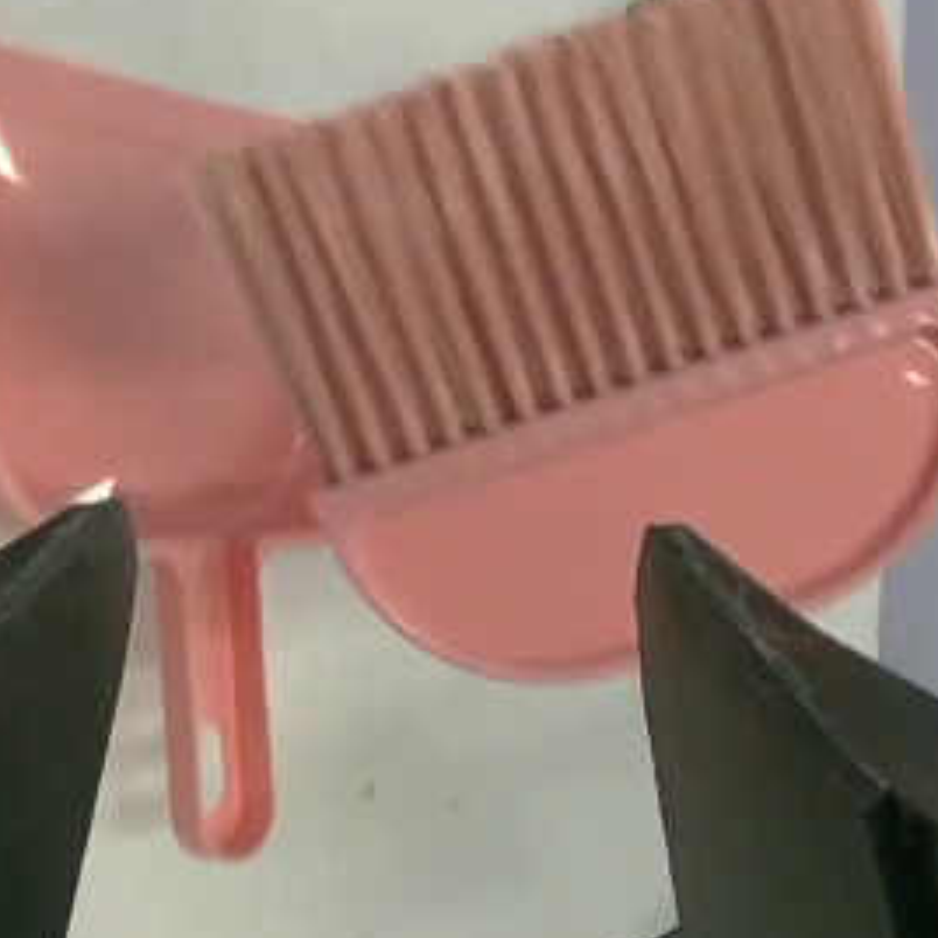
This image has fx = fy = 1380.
A puck slides from the pink dustpan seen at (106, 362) horizontally toward the right border of the image. Will it go over the image's central vertical line?
yes
If each half of the frame held a separate inventory, which half's inventory, right or left, would contain the dustpan handle?
left
